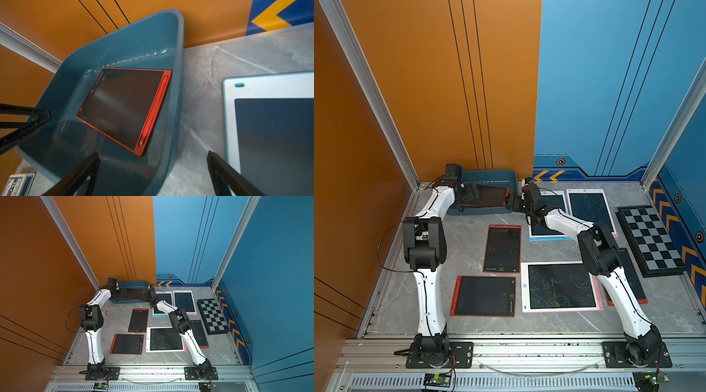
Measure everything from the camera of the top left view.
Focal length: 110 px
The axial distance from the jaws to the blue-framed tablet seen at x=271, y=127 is 2.9 centimeters.
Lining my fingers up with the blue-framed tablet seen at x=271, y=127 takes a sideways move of 12.5 centimeters to the right.
